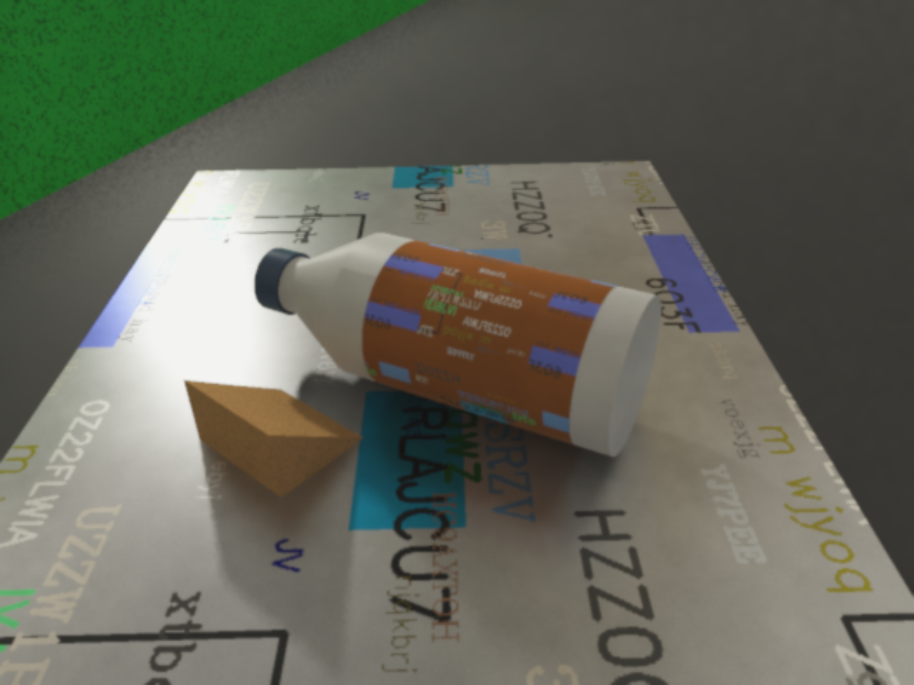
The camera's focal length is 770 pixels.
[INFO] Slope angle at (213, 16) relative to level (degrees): 90°
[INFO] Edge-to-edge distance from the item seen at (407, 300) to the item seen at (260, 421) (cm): 2 cm
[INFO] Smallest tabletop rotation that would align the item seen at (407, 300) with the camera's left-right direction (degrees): 27°
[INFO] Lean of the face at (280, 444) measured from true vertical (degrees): 0°
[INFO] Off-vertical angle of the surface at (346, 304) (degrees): 32°
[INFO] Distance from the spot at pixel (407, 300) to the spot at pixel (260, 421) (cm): 7 cm
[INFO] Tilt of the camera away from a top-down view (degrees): 56°
